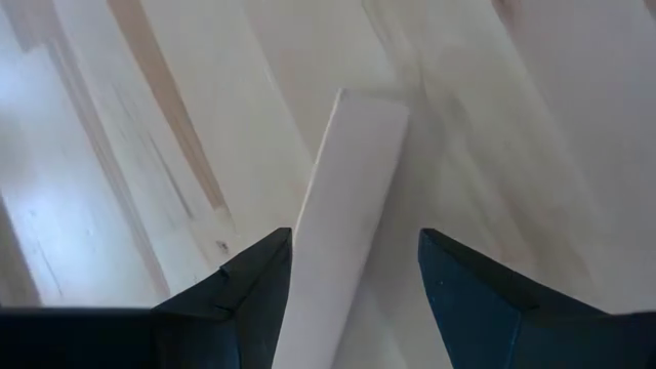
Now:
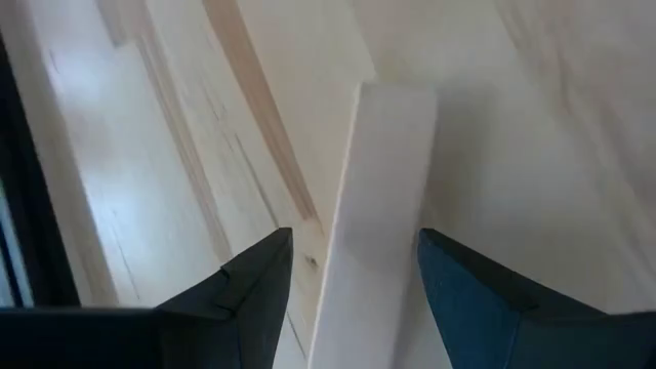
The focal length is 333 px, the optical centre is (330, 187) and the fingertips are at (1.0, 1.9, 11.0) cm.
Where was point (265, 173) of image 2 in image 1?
[178, 169]
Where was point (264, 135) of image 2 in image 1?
[176, 134]
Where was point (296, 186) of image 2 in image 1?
[206, 179]
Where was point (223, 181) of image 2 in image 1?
[140, 179]
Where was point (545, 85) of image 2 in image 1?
[408, 77]
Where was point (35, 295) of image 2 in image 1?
out of view
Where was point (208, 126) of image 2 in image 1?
[122, 126]
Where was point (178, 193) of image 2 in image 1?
[97, 192]
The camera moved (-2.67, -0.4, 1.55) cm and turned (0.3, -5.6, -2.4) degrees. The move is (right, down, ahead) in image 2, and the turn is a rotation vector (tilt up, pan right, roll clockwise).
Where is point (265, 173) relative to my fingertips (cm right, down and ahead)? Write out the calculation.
Match in image 1: (178, 169)
Lens distortion: small
Without the rotation = (178, 169) rotated by (-0.3, 5.6, 2.4) degrees = (217, 166)
Parallax in x = 217 − 265 = -48 px
Pixels from centre = 217 − 330 = -113 px
Depth = (focal length × move right − pixels from centre × move ahead) / parallax = (333 × (-2.67) − (-113) × 1.55) / (-48) = (-889.11 − (-175.15)) / (-48) = -713.96 / (-48) = 14.9 cm
Right of the camera = (x − centre x) × depth / focal length = (265 − 330) × 14.9 / 333 = -2.9 cm
Down from the camera = (y − centre y) × depth / focal length = (173 − 187) × 14.9 / 333 = -0.6 cm
From the fingertips = (right, down, depth) − fingertips = (-2.9, -0.6, 14.9) − (1.0, 1.9, 11.0) = (-3.9, -2.5, 3.9) cm
If I closed now, would that point be between the fingertips? no
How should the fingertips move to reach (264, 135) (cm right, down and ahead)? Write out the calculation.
Match in image 1: (176, 134)
Lens distortion: small
Without the rotation = (176, 134) rotated by (-0.3, 5.6, 2.4) degrees = (216, 132)
Parallax in x = 216 − 264 = -48 px
Pixels from centre = 216 − 330 = -114 px
Depth = (focal length × move right − pixels from centre × move ahead) / parallax = (333 × (-2.67) − (-114) × 1.55) / (-48) = (-889.11 − (-176.7)) / (-48) = -712.41 / (-48) = 14.8 cm
Right of the camera = (x − centre x) × depth / focal length = (264 − 330) × 14.8 / 333 = -2.9 cm
Down from the camera = (y − centre y) × depth / focal length = (135 − 187) × 14.8 / 333 = -2.3 cm
From the fingertips = (right, down, depth) − fingertips = (-2.9, -2.3, 14.8) − (1.0, 1.9, 11.0) = (-3.9, -4.2, 3.8) cm
If I closed now, would that point be between the fingertips? no
